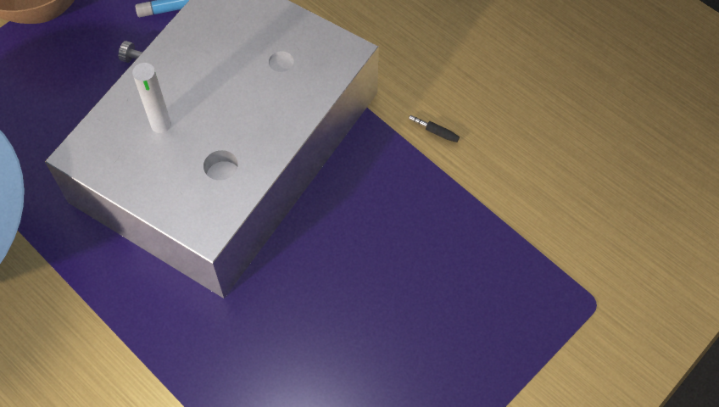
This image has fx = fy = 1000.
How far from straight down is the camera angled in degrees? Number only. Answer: 27
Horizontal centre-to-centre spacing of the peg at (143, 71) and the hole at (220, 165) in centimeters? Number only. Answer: 4.8
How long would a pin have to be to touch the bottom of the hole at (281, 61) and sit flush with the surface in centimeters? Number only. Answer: 0.3
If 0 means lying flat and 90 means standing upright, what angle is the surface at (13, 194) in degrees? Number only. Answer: 58
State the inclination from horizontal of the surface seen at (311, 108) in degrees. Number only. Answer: 0
